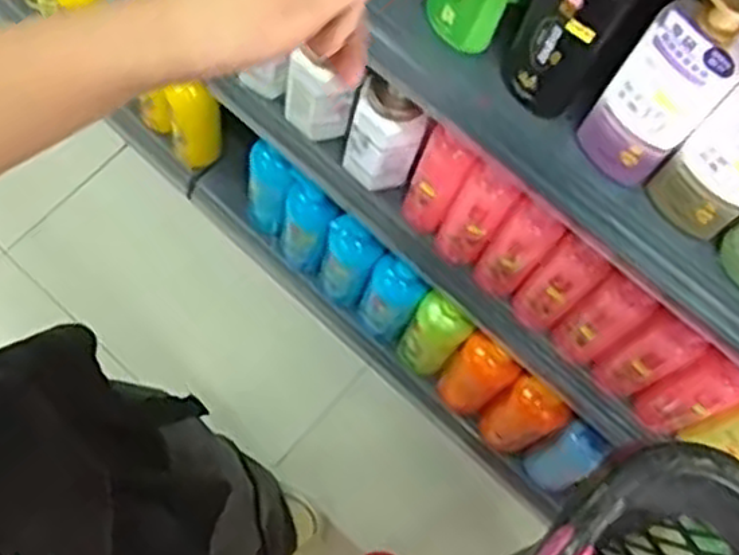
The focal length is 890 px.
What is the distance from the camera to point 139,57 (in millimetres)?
410

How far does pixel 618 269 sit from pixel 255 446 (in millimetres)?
780

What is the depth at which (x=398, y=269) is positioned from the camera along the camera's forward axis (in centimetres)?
120.9

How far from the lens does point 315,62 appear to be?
1.010 meters

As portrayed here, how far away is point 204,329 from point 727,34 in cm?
111.8

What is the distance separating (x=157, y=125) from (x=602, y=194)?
82.9 centimetres

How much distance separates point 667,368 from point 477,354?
30.5 cm

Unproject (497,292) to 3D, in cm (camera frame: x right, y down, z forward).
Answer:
(15.6, 1.7, 110.6)

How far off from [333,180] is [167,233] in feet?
1.771

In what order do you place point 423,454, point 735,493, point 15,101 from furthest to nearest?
point 423,454 → point 735,493 → point 15,101

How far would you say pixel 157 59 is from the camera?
414 mm

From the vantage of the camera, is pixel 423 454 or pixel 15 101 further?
pixel 423 454

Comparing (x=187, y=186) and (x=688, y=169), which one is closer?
(x=688, y=169)

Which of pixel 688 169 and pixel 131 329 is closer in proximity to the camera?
pixel 688 169

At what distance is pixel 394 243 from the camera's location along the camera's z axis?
3.894 feet

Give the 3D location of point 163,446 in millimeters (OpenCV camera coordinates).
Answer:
(-151, 124, 649)

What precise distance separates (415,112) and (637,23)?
0.343 metres

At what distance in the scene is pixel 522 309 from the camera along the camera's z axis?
1.098 metres

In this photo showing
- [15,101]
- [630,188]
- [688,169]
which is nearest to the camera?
[15,101]

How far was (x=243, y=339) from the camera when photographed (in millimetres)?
1555

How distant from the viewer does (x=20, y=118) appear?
403 mm

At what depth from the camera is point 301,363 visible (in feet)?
5.023

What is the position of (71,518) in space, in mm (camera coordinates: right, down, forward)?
(-123, 99, 363)
